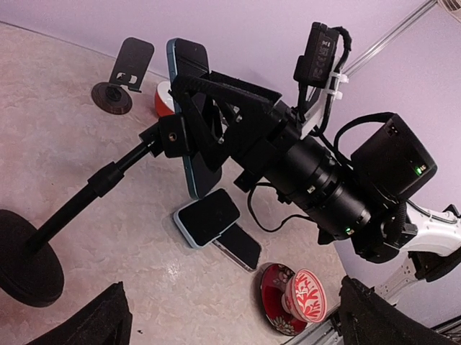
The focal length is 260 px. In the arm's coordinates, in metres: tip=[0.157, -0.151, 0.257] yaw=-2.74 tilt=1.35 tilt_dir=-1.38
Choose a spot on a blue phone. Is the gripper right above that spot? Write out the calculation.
Blue phone: at (188, 59)
Spot straight below the gripper: (87, 335)
Gap right in the picture ~ -0.049 m, after correcting for the viewing angle (in raw pixels, the point is right of the landing spot)
Gap up in the picture ~ 0.188 m
Picture right, in the arm's axes = (cos(yaw), sin(yaw)) = (cos(-2.74), sin(-2.74)) = (-0.920, -0.391)
Picture up, in the arm's axes = (-sin(yaw), cos(yaw)) = (0.391, -0.920)
Move = gap right * picture right + gap up * picture up = -0.049 * (-0.920, -0.391) + 0.188 * (0.391, -0.920) = (0.119, -0.154) m
New position = tip + move = (0.157, -0.151) + (0.119, -0.154) = (0.276, -0.305) m
Distance to move = sqrt(0.119**2 + (-0.154)**2) = 0.195 m
Lined up (within 0.02 m)? 0.195 >= 0.02, so no
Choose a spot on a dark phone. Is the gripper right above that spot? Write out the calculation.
Dark phone: at (234, 242)
Spot straight below the gripper: (87, 335)
Gap right in the picture ~ 0.217 m
Gap up in the picture ~ 0.220 m
Picture right, in the arm's axes = (cos(yaw), sin(yaw)) = (cos(-2.74), sin(-2.74)) = (-0.920, -0.391)
Picture up, in the arm's axes = (-sin(yaw), cos(yaw)) = (0.391, -0.920)
Move = gap right * picture right + gap up * picture up = 0.217 * (-0.920, -0.391) + 0.220 * (0.391, -0.920) = (-0.114, -0.287) m
New position = tip + move = (0.157, -0.151) + (-0.114, -0.287) = (0.043, -0.438) m
Distance to move = sqrt((-0.114)**2 + (-0.287)**2) = 0.309 m
Lined up (within 0.02 m)? 0.309 >= 0.02, so no
